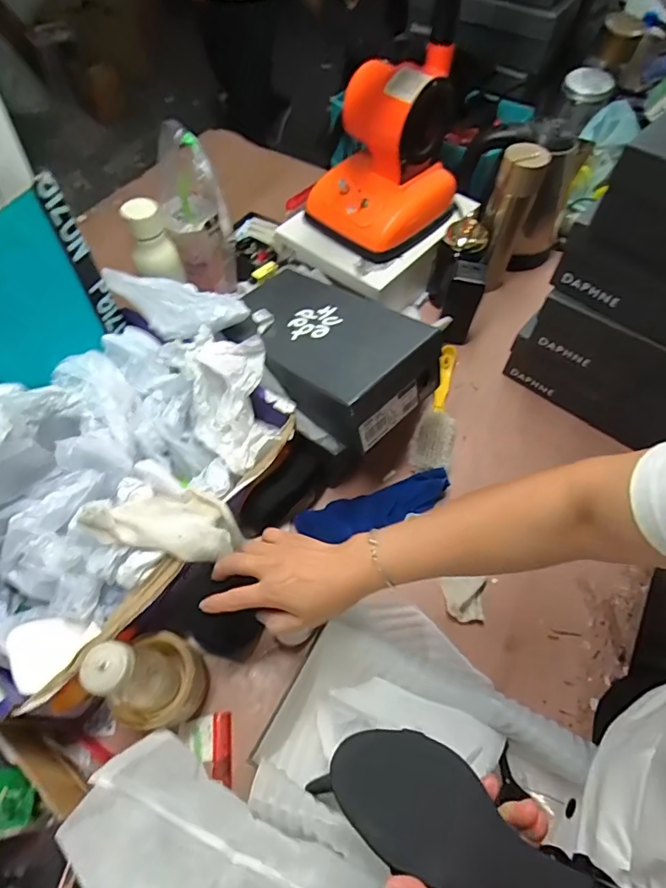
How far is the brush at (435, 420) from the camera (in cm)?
75.8
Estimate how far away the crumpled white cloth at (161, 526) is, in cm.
52.0
